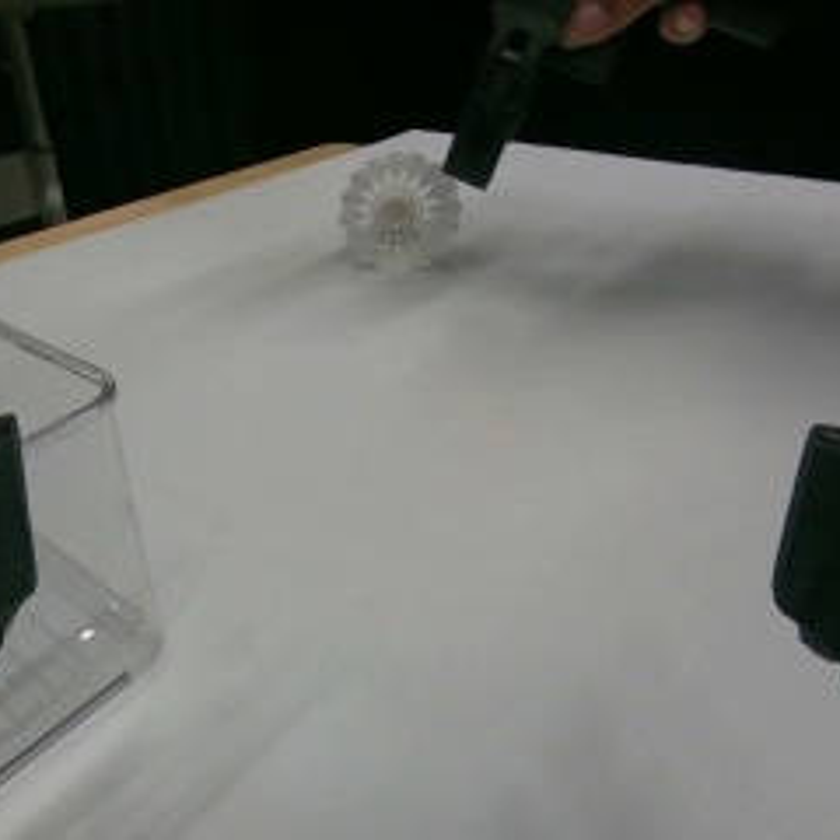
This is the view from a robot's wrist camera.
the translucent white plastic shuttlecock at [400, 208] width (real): 6.3 centimetres.
